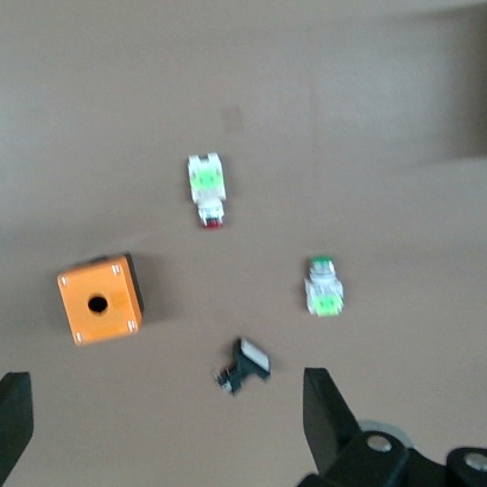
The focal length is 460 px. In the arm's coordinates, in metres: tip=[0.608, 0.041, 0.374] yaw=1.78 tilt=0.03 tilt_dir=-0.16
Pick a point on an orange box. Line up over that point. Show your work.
Orange box: pixel (99, 291)
Going straight down, the gripper lands at: (195, 220)
Offset right in the image ≈ -0.103 m
Offset up in the image ≈ -0.065 m
Image right, in the arm's axes = (cos(yaw), sin(yaw)) = (cos(1.78), sin(1.78)) = (-0.208, 0.978)
Image up, in the arm's axes = (-sin(yaw), cos(yaw)) = (-0.978, -0.208)
Move = offset right · image right + offset up · image up = -0.103 · (-0.208, 0.978) + (-0.065) · (-0.978, -0.208) = (0.085, -0.087) m
Target = tip + move = (0.608, 0.041) + (0.085, -0.087) = (0.693, -0.046) m
Length of the move = √(0.085² + (-0.087)²) = 0.122 m
Lined up before moving (within 0.02 m)? 0.122 ≥ 0.02, so no
